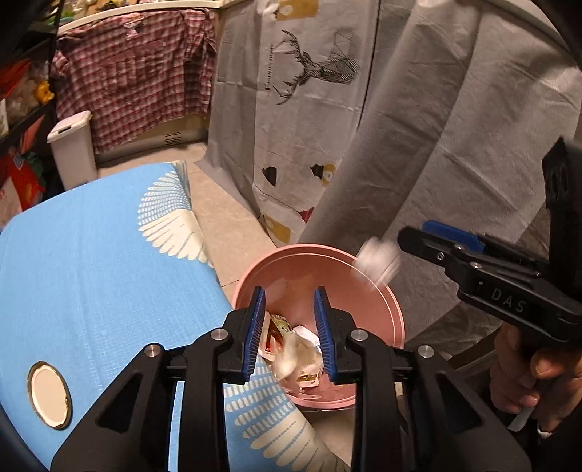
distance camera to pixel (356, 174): 34.1 centimetres
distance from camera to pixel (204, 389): 5.0 centimetres
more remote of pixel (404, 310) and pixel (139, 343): Pixel (404, 310)
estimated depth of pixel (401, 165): 30.9 centimetres
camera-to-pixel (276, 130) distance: 50.3 centimetres
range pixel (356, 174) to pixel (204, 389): 35.0 centimetres
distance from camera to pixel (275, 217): 66.1 centimetres
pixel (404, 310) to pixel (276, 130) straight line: 48.8 centimetres
